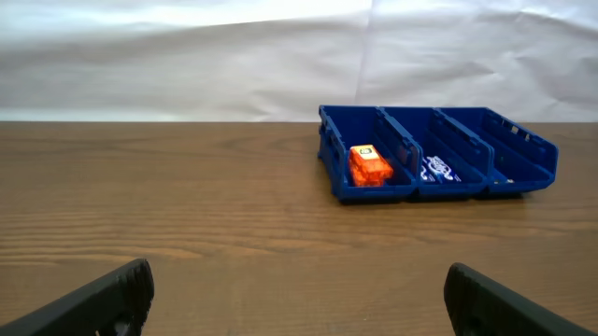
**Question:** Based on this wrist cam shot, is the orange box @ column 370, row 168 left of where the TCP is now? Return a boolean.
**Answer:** False

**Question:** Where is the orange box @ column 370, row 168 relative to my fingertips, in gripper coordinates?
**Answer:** 3.3 in right, then 4.1 in down, then 11.5 in forward

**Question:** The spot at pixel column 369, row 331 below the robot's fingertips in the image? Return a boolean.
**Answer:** True

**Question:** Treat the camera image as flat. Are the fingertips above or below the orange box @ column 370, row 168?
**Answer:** Below

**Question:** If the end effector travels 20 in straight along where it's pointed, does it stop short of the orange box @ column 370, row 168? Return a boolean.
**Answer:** False

